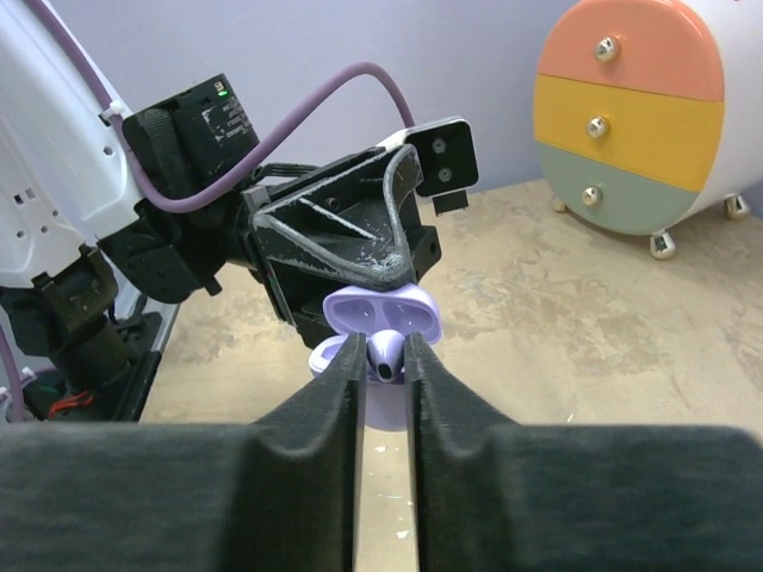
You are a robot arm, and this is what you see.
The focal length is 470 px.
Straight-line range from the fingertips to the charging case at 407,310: 16 mm.
